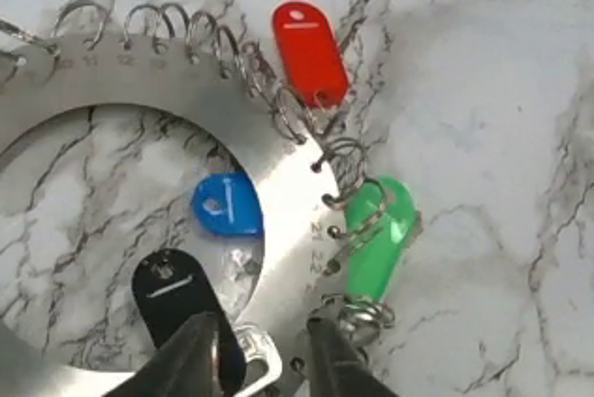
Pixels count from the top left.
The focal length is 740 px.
Query: Would you say the blue key near 224,200 is narrower than 1 cm? (Y/N)
Result: N
Query: Relative to the photo, should the blue key near 224,200 be pushed down or up so it arrives at the red key near 303,34?
Result: up
